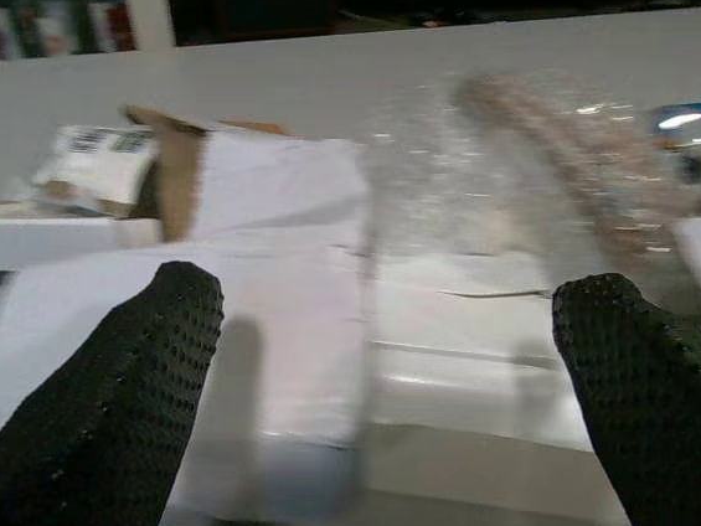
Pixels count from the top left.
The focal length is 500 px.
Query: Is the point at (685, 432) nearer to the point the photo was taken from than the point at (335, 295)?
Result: yes
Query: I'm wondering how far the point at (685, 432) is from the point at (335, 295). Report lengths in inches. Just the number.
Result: 3.4
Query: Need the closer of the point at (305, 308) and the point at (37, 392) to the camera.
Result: point at (37, 392)
